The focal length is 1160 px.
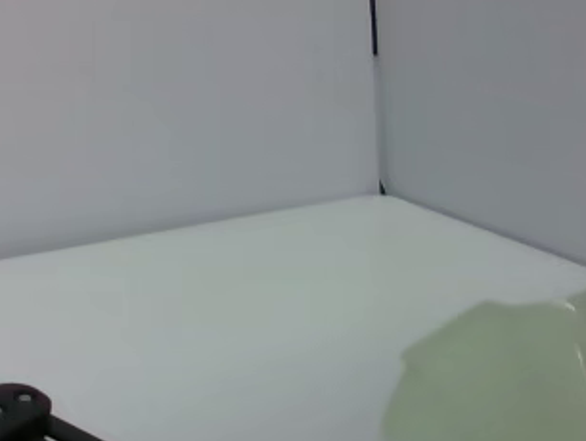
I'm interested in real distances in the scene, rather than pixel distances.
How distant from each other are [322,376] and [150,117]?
34.6 centimetres

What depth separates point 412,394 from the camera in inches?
15.88

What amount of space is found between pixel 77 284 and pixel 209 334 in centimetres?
14.7

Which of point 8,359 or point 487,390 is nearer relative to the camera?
point 487,390

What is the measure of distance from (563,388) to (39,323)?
1.124ft

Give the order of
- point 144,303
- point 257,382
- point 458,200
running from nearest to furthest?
point 257,382
point 144,303
point 458,200

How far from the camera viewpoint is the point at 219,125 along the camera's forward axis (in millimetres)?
886

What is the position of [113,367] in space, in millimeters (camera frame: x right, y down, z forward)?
(-95, 77, 610)

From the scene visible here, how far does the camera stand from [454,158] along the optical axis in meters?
0.841

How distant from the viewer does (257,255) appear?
79.7 cm

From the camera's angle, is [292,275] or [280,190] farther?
[280,190]

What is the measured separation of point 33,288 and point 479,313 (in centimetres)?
38.1

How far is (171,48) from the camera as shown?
857 millimetres

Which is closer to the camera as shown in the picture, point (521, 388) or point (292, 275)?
point (521, 388)

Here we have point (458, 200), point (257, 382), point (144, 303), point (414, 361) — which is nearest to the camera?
point (414, 361)

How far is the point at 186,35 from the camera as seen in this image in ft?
2.818

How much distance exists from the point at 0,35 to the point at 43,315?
21.6 centimetres

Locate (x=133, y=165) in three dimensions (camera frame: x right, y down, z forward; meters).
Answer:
(-0.118, -0.040, 0.868)

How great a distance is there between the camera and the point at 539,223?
75.8 cm

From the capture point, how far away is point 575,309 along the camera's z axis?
0.482 metres

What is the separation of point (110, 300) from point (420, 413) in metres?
0.365

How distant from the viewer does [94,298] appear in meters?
0.726

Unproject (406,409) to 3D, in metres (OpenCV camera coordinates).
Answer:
(0.039, 0.065, 0.392)
